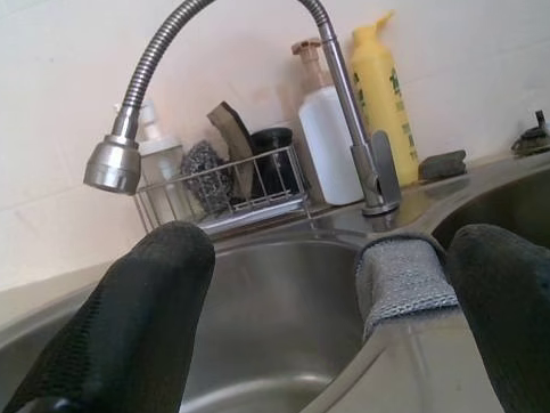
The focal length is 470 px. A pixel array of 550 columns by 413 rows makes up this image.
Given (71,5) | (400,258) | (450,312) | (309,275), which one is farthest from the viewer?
(71,5)

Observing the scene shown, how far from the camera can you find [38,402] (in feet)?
0.214

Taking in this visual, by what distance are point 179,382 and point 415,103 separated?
1.687 ft

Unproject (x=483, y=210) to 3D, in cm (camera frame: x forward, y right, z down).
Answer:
(42.7, 19.8, 0.4)

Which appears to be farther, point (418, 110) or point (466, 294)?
point (418, 110)

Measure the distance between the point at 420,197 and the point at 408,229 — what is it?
0.290 ft

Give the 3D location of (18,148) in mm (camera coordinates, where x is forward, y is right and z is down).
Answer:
(644, -347, -79)

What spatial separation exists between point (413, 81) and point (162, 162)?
316mm

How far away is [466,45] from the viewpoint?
518 mm

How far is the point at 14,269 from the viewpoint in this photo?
2.264 feet

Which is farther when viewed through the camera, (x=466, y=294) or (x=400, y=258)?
(x=400, y=258)

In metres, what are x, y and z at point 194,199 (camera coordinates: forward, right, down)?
(0.568, -0.097, -0.009)

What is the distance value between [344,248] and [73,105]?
419 mm

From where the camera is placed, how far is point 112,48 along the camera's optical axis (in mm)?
592

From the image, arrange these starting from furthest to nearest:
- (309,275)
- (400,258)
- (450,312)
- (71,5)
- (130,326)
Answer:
(71,5), (309,275), (400,258), (450,312), (130,326)

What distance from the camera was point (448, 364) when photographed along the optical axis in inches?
7.54

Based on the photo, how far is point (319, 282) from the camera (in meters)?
0.453

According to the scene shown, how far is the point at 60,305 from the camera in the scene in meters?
0.509

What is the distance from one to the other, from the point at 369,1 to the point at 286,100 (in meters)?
0.151

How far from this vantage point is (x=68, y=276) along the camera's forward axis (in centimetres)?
64.9

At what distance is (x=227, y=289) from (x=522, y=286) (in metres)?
0.466

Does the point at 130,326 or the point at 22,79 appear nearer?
the point at 130,326

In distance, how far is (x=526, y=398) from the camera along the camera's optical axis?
0.072 meters
